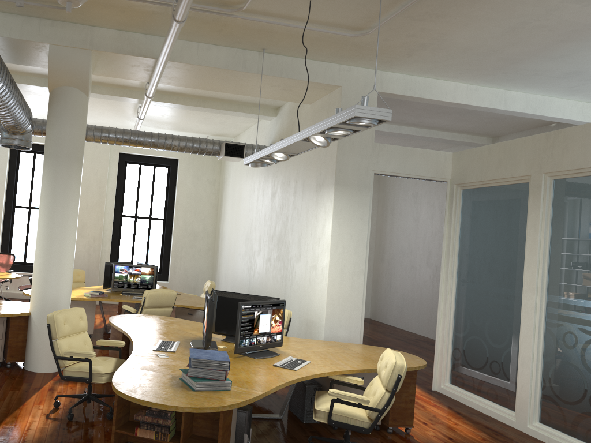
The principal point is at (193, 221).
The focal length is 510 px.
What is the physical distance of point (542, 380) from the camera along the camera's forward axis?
569 centimetres

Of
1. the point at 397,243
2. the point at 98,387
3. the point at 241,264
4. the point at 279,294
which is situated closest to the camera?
the point at 98,387

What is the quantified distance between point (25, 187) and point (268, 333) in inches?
619

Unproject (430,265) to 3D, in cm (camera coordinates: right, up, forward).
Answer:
(563, -103, 1214)

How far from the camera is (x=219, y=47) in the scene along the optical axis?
22.2ft

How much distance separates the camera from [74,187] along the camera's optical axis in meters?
6.73

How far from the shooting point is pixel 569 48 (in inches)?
235

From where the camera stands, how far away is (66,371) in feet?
16.7

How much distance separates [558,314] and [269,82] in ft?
14.6

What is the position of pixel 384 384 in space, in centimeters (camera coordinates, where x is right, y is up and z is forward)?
(161, -137, 431)

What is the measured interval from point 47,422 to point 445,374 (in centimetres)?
542

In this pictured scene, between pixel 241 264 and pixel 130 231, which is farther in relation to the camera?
pixel 130 231

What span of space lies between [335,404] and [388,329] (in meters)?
9.04

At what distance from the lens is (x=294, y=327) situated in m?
7.96

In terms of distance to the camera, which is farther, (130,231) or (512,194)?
(130,231)

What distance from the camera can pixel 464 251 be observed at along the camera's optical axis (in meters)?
7.07

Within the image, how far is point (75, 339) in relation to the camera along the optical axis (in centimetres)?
541

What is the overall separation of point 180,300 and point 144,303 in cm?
127

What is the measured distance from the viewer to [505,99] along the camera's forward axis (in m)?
7.55

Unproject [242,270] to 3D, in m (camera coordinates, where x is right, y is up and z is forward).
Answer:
(1.06, -1.05, 11.01)

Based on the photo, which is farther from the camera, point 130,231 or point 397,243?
point 130,231

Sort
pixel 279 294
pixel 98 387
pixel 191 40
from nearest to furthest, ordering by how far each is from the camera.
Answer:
1. pixel 98 387
2. pixel 191 40
3. pixel 279 294

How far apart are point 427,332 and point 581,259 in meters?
7.17
